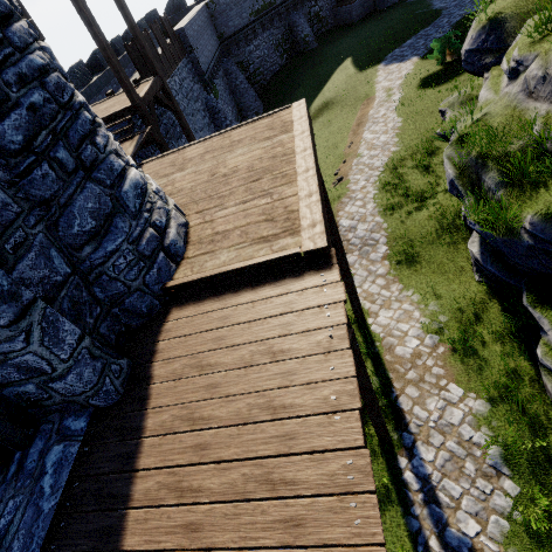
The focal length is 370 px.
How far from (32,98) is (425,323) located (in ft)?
30.1

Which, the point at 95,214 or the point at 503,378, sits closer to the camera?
the point at 95,214

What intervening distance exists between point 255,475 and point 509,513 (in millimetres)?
6378

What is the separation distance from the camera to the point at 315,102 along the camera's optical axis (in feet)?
85.5

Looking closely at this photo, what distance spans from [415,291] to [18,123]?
398 inches

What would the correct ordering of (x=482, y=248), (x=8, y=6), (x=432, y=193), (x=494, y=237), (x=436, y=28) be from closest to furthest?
(x=8, y=6), (x=494, y=237), (x=482, y=248), (x=432, y=193), (x=436, y=28)

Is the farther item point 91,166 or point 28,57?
point 91,166

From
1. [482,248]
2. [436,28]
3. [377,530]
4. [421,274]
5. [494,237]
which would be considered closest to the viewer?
[377,530]

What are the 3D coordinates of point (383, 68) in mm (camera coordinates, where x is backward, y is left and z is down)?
(-23667, -6544, -12875)

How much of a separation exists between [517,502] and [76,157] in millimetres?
9192

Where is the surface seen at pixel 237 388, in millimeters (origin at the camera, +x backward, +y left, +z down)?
(-3763, 395, 1139)

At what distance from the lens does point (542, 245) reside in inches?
286

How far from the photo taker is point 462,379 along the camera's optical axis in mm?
8647

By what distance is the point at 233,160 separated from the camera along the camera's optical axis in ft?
24.2

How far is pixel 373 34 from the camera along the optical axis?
29.0 metres

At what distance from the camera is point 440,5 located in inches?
1092

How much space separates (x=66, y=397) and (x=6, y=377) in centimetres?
63

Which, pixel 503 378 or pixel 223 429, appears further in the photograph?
pixel 503 378

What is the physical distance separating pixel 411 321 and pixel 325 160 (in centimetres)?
1201

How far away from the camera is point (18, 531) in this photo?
3.36 m

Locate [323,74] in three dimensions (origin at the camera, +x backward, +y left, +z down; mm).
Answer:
(-28239, -3443, -15090)

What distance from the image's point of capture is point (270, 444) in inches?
128

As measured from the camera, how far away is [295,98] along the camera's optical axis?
28.5 metres
